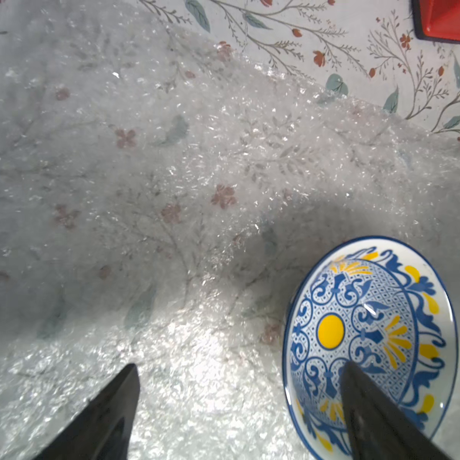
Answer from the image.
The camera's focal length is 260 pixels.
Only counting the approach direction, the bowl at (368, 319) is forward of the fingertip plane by 8cm.
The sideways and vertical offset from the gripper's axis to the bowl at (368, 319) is 10cm to the right and 5cm down.
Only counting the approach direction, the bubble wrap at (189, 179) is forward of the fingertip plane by 10cm.
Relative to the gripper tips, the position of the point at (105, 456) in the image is lower.
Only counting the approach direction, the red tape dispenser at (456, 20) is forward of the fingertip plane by 21cm.
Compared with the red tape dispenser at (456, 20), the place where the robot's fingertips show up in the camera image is lower.
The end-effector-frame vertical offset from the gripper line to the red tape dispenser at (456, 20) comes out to 14cm up.
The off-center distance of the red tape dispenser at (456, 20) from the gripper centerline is 19cm to the right.
